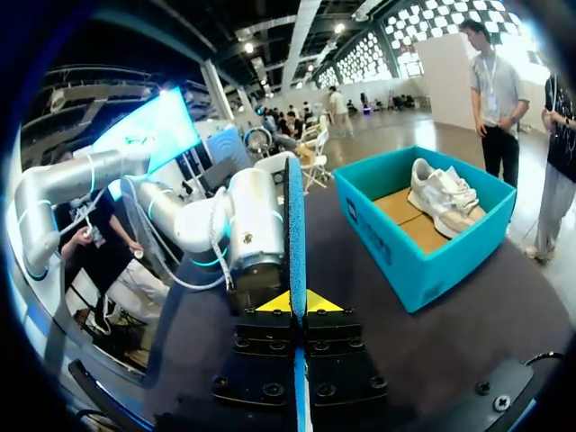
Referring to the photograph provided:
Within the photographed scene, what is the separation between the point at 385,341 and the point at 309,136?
8.935 ft

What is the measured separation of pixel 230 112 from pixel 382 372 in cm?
743.4

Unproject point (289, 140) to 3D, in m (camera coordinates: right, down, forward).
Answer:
(-0.195, -1.376, 3.031)

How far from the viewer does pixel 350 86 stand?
5.756 metres

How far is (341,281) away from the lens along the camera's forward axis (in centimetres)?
37.1

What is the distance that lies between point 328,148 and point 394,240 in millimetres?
4599

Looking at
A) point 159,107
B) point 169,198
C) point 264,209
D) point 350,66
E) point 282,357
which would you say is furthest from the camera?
point 350,66

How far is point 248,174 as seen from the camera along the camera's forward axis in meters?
0.349

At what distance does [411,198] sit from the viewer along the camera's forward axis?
0.471 m

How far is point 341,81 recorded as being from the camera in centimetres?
576.4

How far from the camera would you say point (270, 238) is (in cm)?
28.9

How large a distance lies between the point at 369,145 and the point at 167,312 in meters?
4.319

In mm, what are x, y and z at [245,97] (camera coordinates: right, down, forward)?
(-2186, -4873, 6078)

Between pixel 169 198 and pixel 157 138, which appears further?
pixel 157 138

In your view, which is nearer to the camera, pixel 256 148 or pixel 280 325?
pixel 280 325

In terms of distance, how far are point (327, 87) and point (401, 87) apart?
2.941m

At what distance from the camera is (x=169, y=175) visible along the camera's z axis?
11.188 ft

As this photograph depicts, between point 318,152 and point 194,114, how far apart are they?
5.646 metres

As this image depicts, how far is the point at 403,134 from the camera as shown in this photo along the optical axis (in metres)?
3.714

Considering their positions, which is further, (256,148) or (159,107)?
(256,148)

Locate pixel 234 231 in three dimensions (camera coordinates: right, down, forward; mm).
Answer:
(-109, 17, 298)

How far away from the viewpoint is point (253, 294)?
0.252 metres

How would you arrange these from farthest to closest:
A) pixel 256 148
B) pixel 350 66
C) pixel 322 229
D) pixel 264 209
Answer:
pixel 350 66 > pixel 256 148 > pixel 322 229 > pixel 264 209
